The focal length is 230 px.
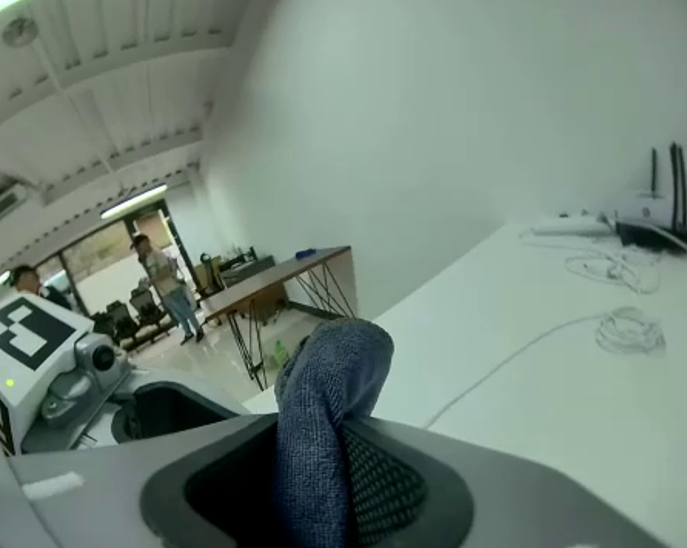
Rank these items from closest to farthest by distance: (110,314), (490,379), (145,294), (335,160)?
(490,379), (335,160), (110,314), (145,294)

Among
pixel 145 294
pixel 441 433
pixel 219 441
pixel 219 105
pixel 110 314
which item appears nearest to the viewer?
pixel 219 441

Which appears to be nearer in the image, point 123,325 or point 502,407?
point 502,407

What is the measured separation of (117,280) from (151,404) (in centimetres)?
523.0

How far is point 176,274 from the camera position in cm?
259.6

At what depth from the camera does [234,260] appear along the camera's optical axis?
3.08 m

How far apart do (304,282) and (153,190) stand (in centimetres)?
311.6

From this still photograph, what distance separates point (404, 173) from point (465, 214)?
32.4 centimetres

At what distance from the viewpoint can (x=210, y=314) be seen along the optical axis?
105.0 cm

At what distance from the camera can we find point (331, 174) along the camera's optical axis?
4.405 ft

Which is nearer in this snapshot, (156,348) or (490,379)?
(490,379)

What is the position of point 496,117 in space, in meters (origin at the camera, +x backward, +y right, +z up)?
(-0.643, 0.511, 0.523)

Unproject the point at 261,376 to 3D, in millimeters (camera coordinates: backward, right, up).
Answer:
(-1562, -613, -766)

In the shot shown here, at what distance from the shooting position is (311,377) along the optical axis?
0.10 metres

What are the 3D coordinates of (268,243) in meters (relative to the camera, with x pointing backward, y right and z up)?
(-2.477, -0.815, 0.343)

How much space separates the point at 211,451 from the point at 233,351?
245.2 centimetres

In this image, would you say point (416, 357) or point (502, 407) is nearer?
point (502, 407)

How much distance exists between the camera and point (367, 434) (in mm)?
76

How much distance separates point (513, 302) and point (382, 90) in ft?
3.25

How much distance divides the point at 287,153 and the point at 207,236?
341.8cm

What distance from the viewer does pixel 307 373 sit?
9.7 cm

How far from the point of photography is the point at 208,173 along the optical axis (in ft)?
10.42

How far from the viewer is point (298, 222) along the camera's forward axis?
1851mm
